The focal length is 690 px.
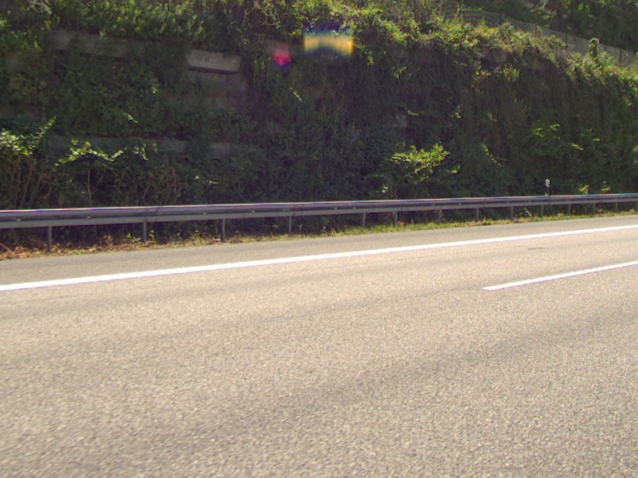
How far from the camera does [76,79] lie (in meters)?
15.8

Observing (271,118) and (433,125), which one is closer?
(271,118)

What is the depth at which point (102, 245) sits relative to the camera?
13251 mm

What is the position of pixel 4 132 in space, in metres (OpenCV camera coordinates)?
(-6.96, -2.26, 14.82)

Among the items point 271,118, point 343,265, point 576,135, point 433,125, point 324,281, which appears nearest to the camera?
point 324,281

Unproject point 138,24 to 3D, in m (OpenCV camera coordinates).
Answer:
(-4.61, -5.27, 17.05)

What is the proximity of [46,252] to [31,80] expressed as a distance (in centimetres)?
522

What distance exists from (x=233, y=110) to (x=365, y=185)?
5.02 m

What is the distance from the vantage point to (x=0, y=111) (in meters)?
14.8

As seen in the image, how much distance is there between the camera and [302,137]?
20.7 meters

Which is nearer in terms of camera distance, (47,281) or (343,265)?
(47,281)

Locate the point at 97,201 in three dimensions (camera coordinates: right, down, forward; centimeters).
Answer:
(-524, -84, 1610)

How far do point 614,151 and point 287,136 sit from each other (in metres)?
20.9

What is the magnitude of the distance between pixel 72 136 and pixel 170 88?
10.8 ft

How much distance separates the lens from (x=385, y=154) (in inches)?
884

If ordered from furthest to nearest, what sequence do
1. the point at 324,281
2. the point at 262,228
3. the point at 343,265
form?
the point at 262,228
the point at 343,265
the point at 324,281

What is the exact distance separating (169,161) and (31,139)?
3.40 metres

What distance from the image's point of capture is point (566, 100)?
3201 centimetres

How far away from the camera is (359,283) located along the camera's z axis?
933 centimetres

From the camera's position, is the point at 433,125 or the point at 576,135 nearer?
the point at 433,125

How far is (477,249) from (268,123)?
27.8 feet

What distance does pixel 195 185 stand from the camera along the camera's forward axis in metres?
17.6

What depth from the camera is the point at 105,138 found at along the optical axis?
16.3 m
